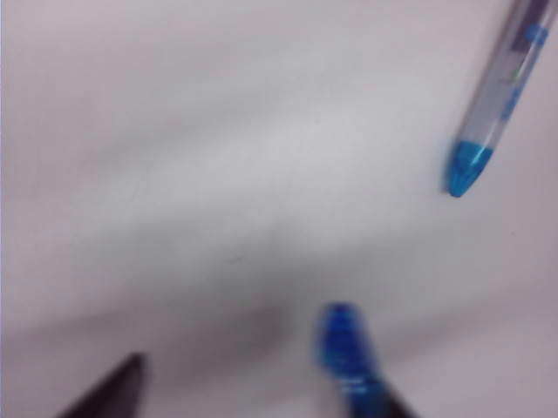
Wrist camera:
What's the distance between the gripper's fingertips and the pen near (x=499, y=99)? Answer in m.
=> 0.107
